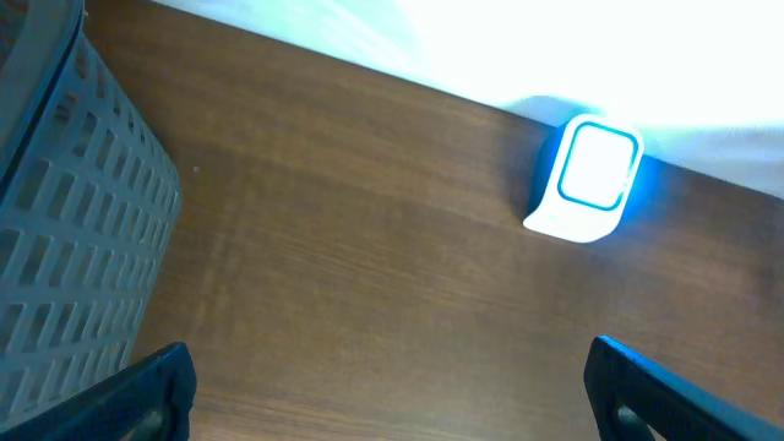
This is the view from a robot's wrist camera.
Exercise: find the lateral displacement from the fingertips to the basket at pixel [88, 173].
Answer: Left 0.188 m
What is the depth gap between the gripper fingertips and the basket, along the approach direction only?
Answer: Roughly 0.161 m
